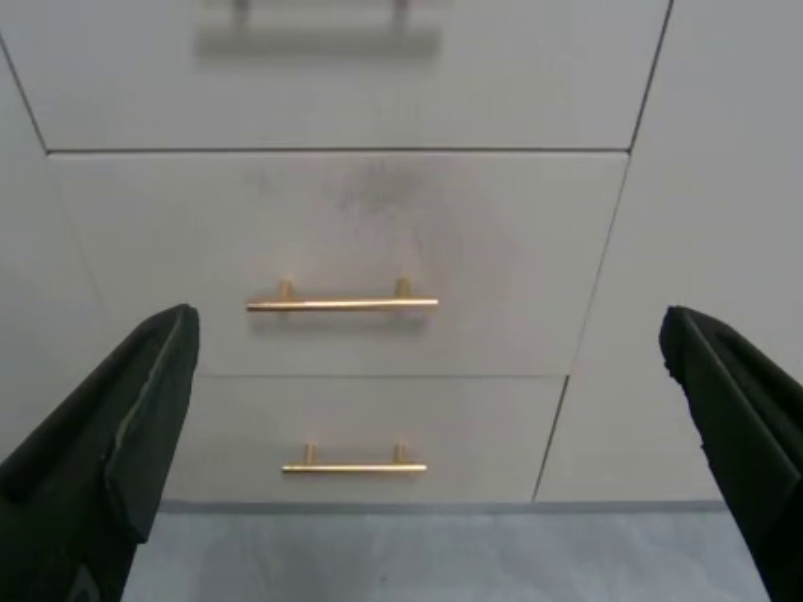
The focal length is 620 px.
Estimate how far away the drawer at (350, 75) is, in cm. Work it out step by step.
Real size ≈ 38.0 cm
Endpoints: (19, 75), (648, 75)
Size in the image = 648 - 19 = 629 px
Depth = focal length × real size / size in the image = 620 × 38.0 / 629 = 37.5 cm
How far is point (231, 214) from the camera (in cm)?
43.2
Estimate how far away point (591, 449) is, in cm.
62.2
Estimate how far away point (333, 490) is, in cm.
66.5
